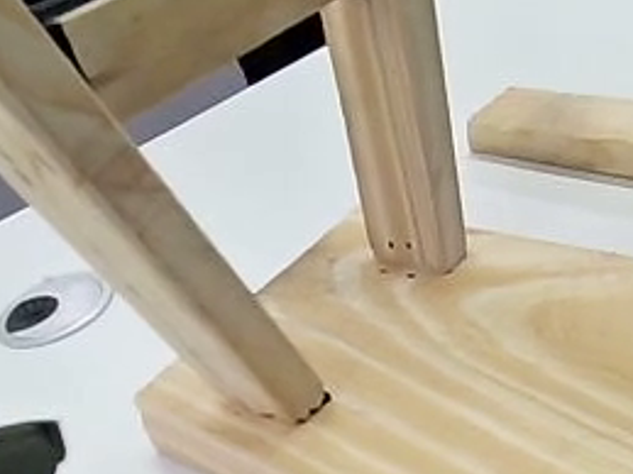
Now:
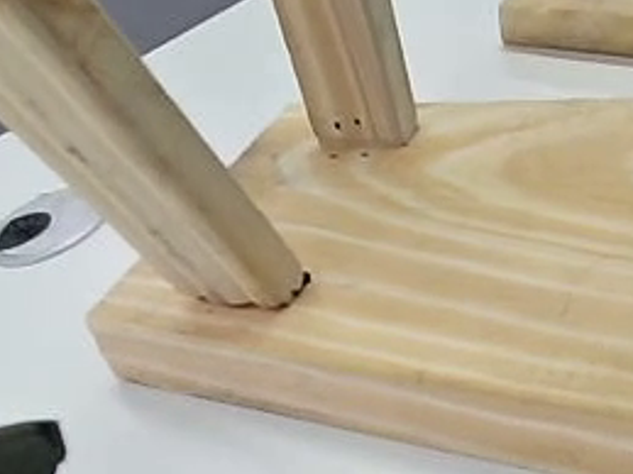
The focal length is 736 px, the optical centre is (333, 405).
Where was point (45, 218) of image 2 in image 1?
[52, 302]
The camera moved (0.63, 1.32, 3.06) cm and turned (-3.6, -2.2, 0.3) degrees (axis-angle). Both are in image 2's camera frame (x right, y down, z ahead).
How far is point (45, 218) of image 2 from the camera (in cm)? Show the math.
In image 1: (52, 302)
Lens distortion: small
Corrected for the turn = (52, 302) rotated by (3.6, 2.2, -0.3) degrees = (80, 258)
Parallax in y = 258 - 218 = 40 px
Pixels from centre = 258 - 405 = -147 px
Depth = (focal length * move down - pixels from centre * move ahead) / parallax = (736 * 1.32 - (-147) * 3.06) / 40 = (971.52 - (-449.82)) / 40 = 1421.34 / 40 = 35.5 cm
